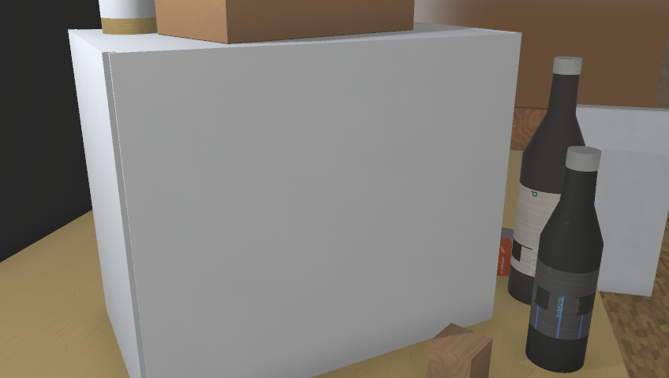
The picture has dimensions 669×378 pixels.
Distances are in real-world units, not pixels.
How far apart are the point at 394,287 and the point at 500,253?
0.246 m

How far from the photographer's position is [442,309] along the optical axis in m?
0.674

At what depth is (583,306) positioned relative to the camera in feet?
1.956

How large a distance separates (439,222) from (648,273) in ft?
5.810

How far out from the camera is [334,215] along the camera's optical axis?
56.6 centimetres

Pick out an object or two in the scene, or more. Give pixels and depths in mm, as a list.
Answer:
- bottle [567, 270]: 584 mm

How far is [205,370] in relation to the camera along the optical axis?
1.799 ft

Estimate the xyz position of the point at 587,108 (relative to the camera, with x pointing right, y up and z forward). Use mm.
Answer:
(827, 264, 1961)

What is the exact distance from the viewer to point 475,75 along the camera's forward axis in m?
0.597

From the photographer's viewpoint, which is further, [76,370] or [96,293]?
[96,293]

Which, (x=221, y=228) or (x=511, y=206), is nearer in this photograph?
(x=221, y=228)

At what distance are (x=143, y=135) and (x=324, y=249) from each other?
0.203m

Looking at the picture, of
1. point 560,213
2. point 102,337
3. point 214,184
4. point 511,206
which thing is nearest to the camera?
point 214,184

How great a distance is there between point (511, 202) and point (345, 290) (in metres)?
0.592

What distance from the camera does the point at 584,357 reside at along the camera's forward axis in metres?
0.627

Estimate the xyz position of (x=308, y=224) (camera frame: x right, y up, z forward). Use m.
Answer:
(-0.024, -0.032, 0.555)

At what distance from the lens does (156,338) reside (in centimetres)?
51.5

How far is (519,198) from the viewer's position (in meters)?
0.735
